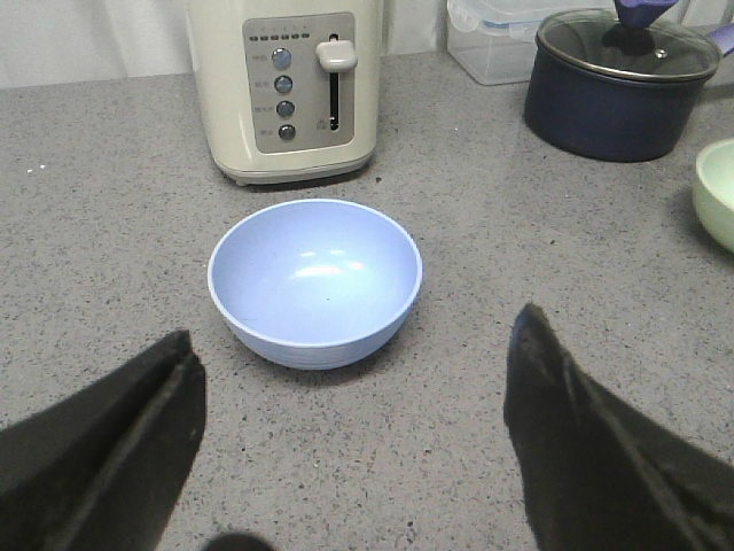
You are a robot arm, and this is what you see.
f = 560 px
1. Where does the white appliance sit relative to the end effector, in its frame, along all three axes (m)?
0.055 to the left, 0.051 up, 0.350 forward
